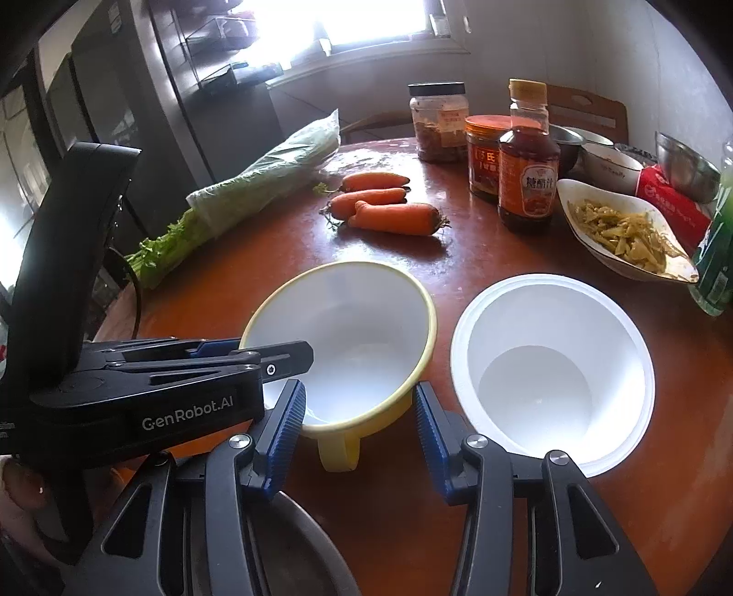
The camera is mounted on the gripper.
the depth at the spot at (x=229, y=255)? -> approx. 33.4 centimetres
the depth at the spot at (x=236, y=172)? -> approx. 88.6 centimetres
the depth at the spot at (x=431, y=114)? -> approx. 34.8 centimetres
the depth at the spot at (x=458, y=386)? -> approx. 10.6 centimetres
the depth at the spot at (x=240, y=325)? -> approx. 23.9 centimetres
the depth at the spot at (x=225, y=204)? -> approx. 33.9 centimetres
